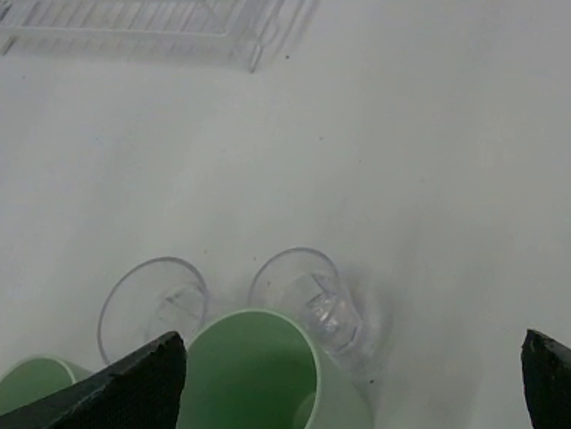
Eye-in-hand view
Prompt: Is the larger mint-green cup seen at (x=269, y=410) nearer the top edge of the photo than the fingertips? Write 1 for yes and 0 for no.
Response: 0.

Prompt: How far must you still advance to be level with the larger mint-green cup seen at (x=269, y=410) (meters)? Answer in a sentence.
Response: Only counting the approach direction, the larger mint-green cup seen at (x=269, y=410) is forward of the fingertip plane by 0.091 m.

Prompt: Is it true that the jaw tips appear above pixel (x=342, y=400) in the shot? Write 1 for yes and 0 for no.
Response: 1.

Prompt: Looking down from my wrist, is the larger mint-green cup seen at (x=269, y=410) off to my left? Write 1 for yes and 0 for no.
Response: 1

